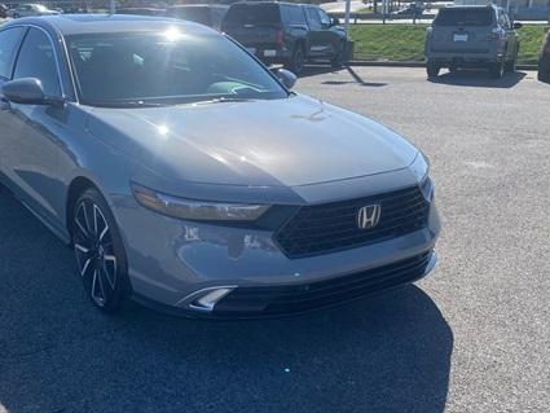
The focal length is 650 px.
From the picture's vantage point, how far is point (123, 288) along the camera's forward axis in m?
3.49

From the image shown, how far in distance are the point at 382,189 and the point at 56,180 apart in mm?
2050

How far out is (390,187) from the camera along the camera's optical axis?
11.1ft

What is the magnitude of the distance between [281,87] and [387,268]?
2022 mm

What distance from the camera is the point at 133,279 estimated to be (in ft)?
11.0

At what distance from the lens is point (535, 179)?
23.2 ft

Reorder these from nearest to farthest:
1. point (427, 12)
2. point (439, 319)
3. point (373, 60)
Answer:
point (439, 319) → point (373, 60) → point (427, 12)

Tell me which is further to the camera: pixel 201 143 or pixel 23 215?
pixel 23 215

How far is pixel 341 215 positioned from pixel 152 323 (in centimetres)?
131

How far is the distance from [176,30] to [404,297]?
2646 millimetres

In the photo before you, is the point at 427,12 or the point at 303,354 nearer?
the point at 303,354

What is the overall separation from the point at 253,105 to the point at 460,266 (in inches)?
73.8

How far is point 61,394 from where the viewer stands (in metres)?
2.99

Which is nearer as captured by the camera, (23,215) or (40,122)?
(40,122)

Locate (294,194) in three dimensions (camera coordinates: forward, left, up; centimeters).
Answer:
(309, -9, 6)

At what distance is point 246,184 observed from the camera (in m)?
3.09

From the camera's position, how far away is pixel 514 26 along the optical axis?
18.0m

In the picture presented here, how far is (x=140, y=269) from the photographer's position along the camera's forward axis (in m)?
3.28

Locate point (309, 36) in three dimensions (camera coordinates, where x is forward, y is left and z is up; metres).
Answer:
(18.68, -0.99, 4.87)

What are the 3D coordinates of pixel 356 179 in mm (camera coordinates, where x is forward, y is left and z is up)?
(3305, -410, 138)

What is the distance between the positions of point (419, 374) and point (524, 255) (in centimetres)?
205

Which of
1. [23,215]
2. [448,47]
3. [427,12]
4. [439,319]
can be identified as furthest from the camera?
[427,12]

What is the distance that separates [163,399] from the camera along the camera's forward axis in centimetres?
298
